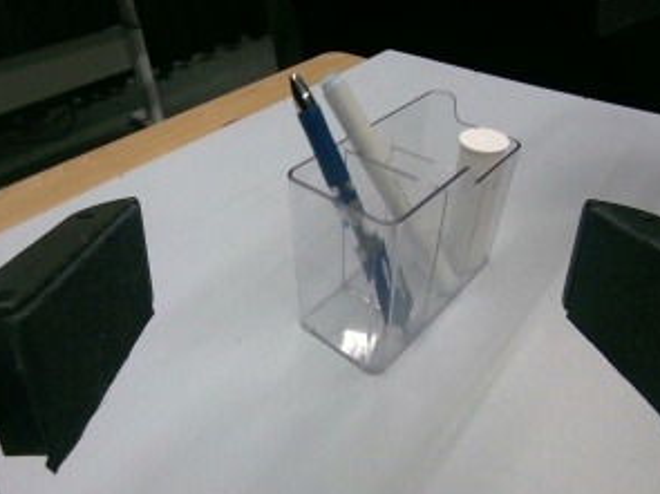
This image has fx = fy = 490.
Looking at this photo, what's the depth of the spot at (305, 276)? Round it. 10 inches
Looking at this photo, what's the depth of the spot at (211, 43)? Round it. 99 inches
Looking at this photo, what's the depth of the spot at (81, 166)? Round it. 18 inches
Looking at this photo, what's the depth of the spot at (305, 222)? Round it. 9 inches
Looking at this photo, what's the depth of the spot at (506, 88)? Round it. 21 inches
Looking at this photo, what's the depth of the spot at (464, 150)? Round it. 10 inches
